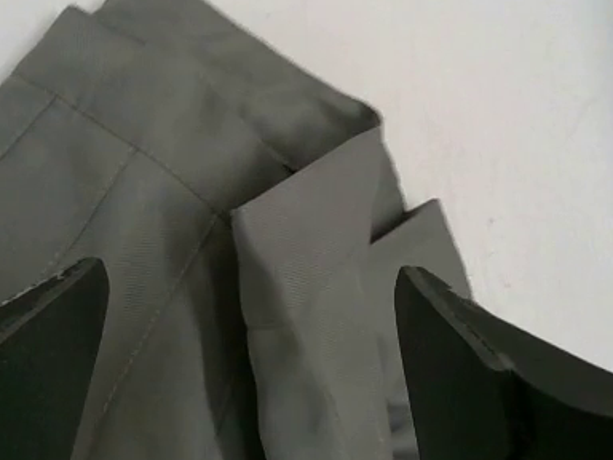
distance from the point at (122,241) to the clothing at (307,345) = 8.8 centimetres
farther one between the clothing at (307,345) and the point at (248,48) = the point at (248,48)
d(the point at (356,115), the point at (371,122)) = 0.8 centimetres
